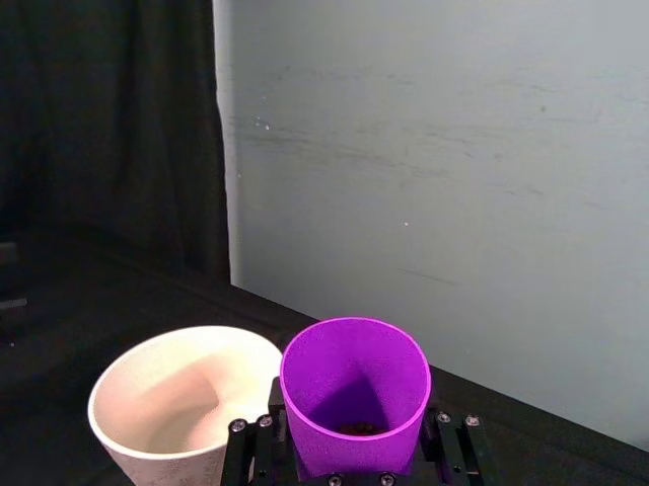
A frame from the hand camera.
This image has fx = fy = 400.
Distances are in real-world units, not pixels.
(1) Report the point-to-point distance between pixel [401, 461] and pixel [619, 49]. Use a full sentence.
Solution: The estimated distance from pixel [619, 49] to pixel [401, 461] is 23.1 inches.
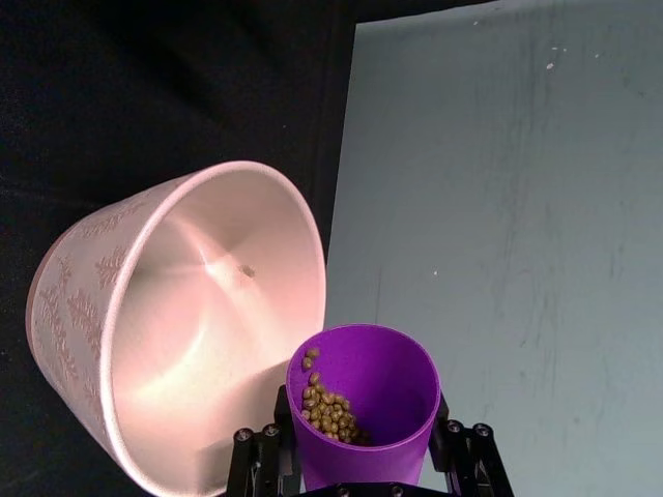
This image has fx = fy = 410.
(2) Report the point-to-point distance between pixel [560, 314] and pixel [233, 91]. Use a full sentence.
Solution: The estimated distance from pixel [233, 91] to pixel [560, 314] is 20.8 inches.
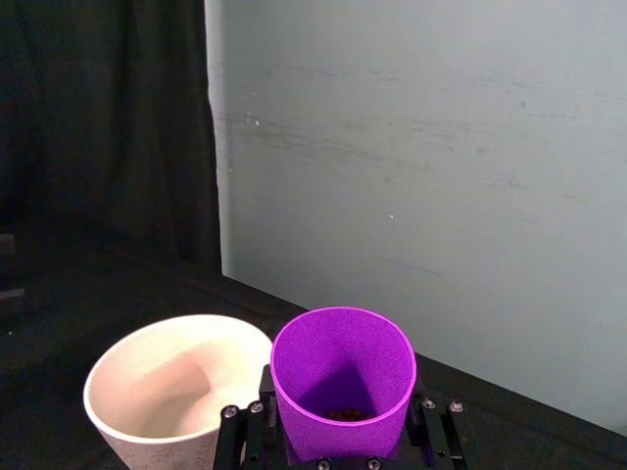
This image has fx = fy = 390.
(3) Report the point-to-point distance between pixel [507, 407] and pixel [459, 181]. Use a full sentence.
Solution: The estimated distance from pixel [459, 181] to pixel [507, 407] is 14.9 inches.
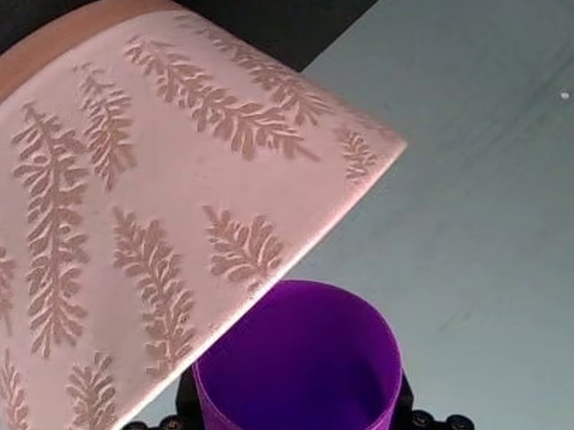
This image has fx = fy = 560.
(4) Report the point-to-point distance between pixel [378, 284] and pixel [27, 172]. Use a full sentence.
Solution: The estimated distance from pixel [27, 172] to pixel [378, 284] is 23.4 inches.
